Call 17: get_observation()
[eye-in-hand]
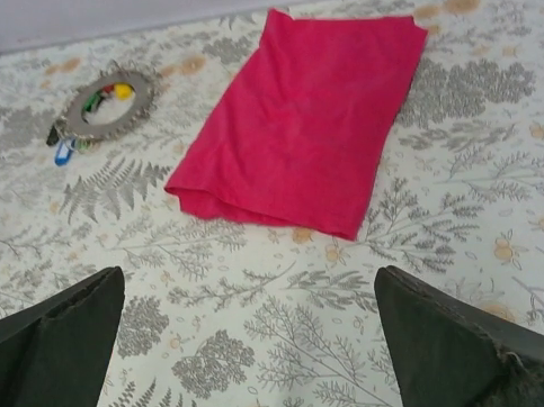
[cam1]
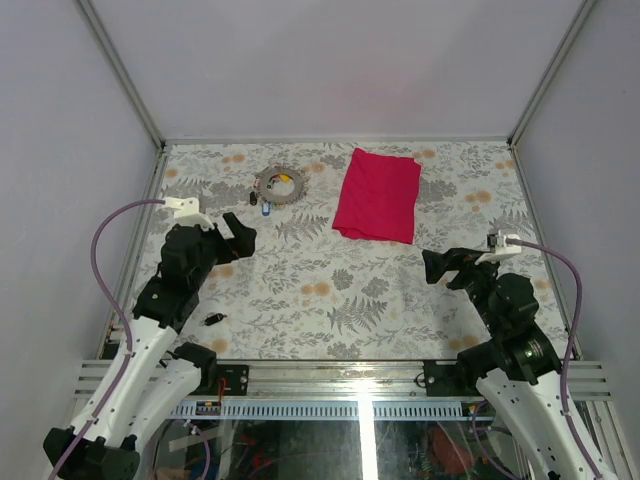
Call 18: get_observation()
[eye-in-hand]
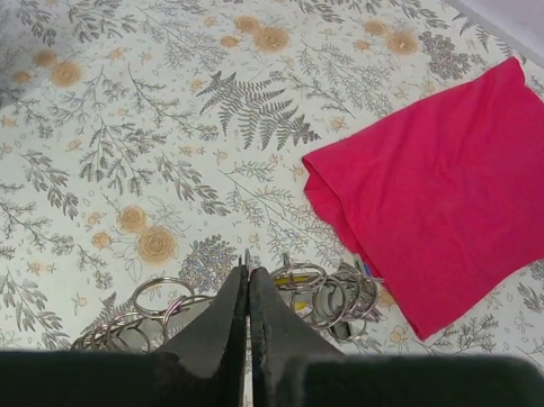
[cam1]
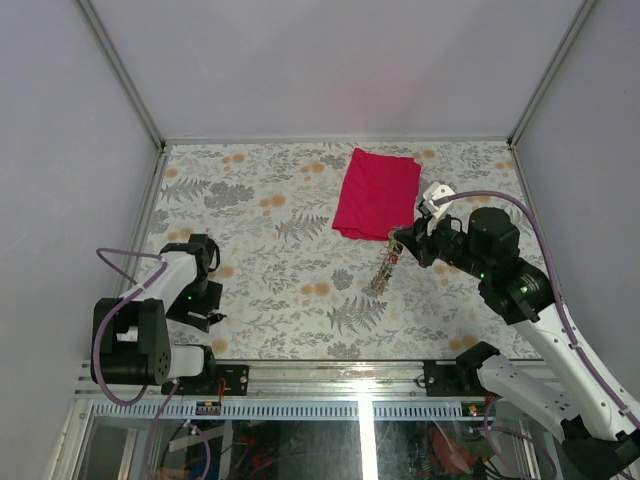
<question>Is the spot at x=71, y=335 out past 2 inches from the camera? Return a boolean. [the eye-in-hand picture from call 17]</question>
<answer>true</answer>
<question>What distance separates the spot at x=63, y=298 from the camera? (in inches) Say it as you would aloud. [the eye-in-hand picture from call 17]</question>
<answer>four inches</answer>
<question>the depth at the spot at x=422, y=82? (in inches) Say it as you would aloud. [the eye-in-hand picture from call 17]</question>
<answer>nineteen inches</answer>
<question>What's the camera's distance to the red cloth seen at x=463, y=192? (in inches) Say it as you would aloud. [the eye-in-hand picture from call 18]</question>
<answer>nineteen inches</answer>
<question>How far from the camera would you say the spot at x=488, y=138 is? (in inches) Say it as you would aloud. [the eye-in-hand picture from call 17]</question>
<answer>seventeen inches</answer>
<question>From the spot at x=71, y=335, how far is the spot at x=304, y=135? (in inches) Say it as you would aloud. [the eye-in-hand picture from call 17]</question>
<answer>fifteen inches</answer>
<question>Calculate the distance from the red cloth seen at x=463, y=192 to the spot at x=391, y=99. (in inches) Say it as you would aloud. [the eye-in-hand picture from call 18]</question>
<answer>six inches</answer>
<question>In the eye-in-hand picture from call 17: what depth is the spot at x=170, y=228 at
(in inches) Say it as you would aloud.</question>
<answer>nineteen inches</answer>
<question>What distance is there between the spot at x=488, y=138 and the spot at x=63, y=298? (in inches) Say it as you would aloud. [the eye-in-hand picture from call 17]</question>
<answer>seventeen inches</answer>
